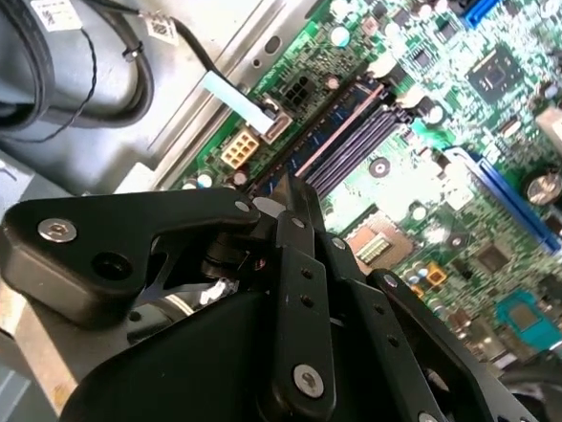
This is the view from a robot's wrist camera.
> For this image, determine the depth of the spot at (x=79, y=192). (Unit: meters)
The camera is 0.220 m from the spot at (x=79, y=192).
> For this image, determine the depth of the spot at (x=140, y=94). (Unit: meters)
The camera is 0.195 m from the spot at (x=140, y=94).
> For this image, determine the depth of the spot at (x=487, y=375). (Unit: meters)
The camera is 0.091 m from the spot at (x=487, y=375).
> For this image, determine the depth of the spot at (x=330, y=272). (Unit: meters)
The camera is 0.109 m from the spot at (x=330, y=272).
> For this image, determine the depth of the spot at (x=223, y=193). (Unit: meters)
The camera is 0.114 m from the spot at (x=223, y=193).
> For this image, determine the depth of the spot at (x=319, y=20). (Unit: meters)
The camera is 0.174 m from the spot at (x=319, y=20).
